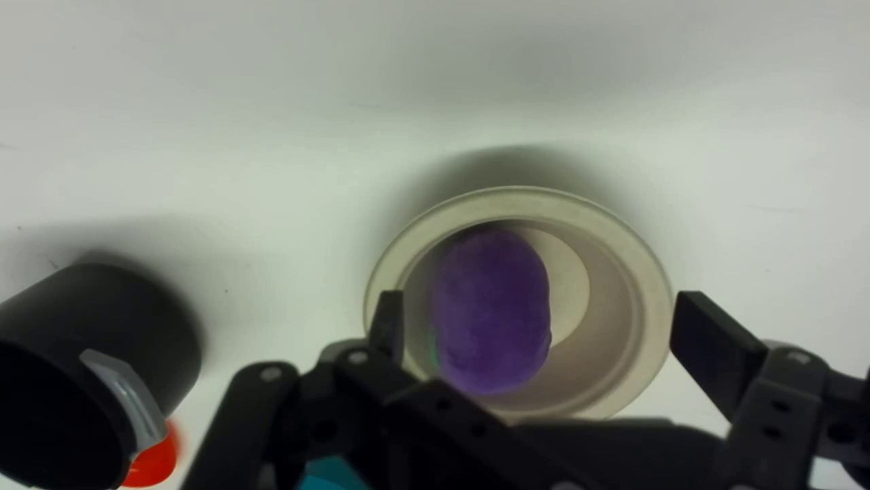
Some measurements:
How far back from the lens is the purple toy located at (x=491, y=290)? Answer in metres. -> 0.224
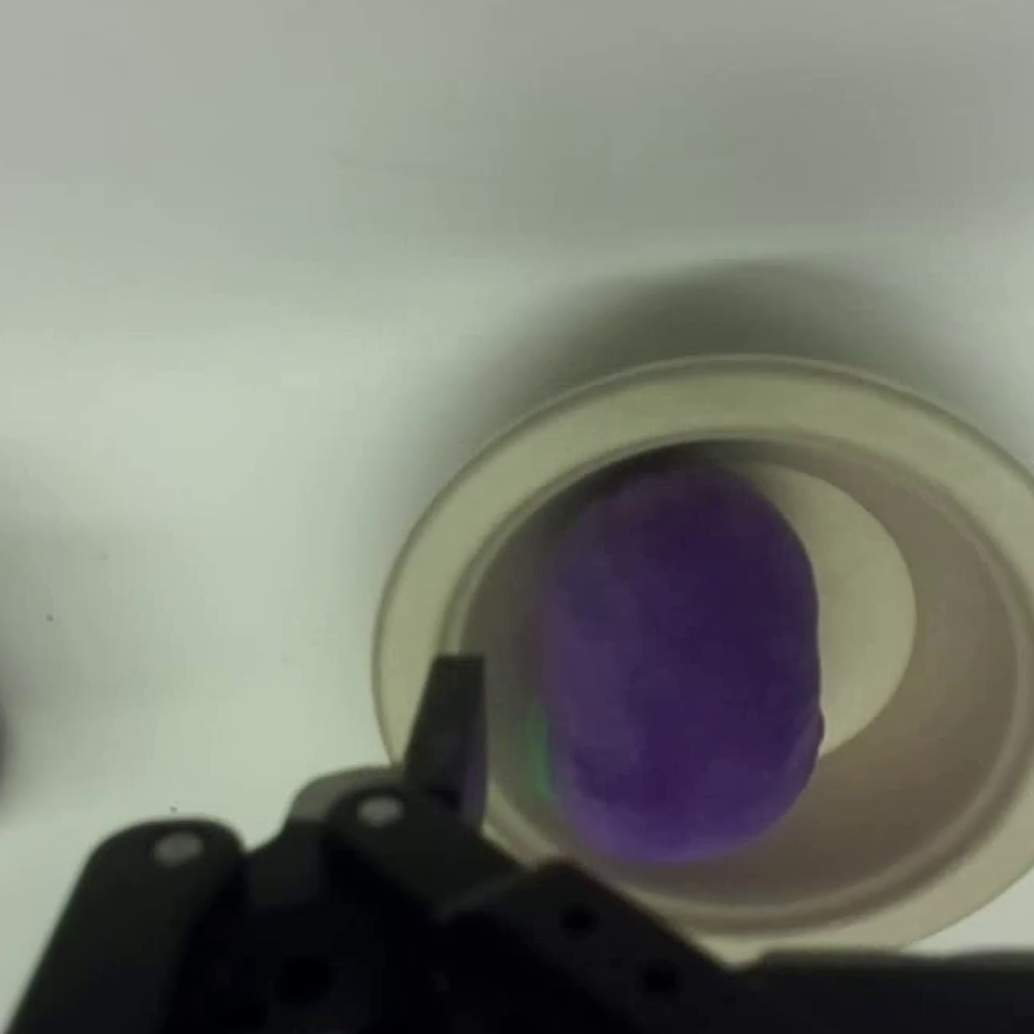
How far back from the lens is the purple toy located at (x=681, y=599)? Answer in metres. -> 0.219
